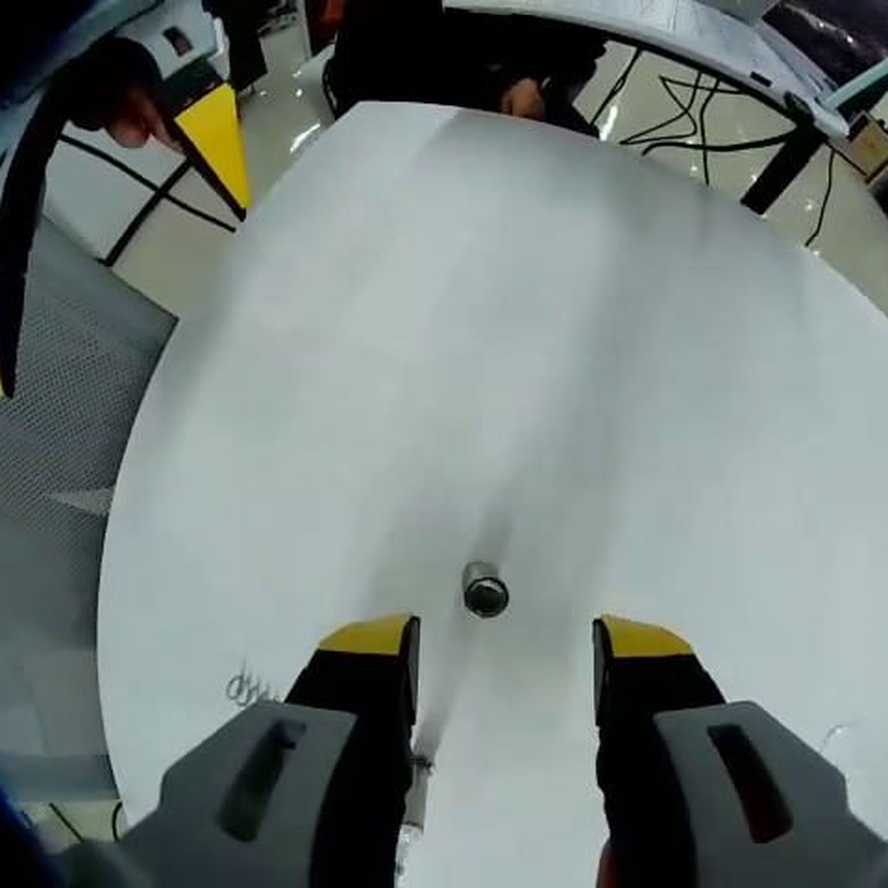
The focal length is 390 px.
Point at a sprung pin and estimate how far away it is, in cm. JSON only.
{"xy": [485, 594], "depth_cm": 12.4}
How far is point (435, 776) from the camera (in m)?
0.154
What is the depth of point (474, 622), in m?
0.175
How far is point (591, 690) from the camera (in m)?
0.172
